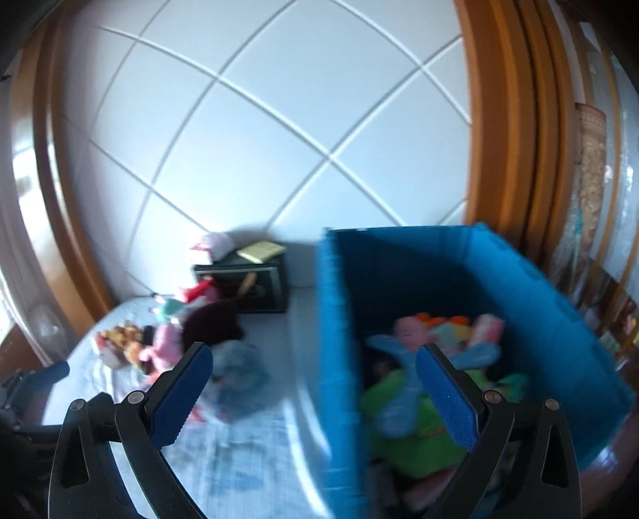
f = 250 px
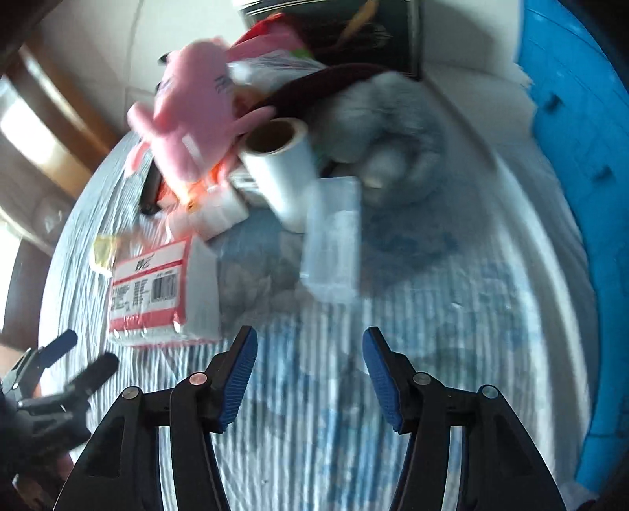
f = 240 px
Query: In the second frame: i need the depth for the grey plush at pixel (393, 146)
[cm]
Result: From the lens, the grey plush at pixel (393, 146) is about 16.5 centimetres away.
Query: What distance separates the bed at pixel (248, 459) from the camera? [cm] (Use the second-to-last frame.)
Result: The bed at pixel (248, 459) appears at a camera distance of 37.9 centimetres.
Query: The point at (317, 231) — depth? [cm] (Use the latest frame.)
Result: The estimated depth of the point at (317, 231) from the camera is 16.1 centimetres.
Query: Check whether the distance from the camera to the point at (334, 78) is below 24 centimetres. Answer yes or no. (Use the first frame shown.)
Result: no
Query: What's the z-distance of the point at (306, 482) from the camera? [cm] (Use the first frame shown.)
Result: From where the picture was taken, the point at (306, 482) is about 33.6 centimetres away.
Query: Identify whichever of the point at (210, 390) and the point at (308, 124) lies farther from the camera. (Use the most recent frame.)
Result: Between the point at (210, 390) and the point at (308, 124), the one lying at greater depth is the point at (308, 124).
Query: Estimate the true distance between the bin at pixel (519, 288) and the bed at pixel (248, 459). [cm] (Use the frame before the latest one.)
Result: The segment joining the bin at pixel (519, 288) and the bed at pixel (248, 459) has a length of 63.7 centimetres.
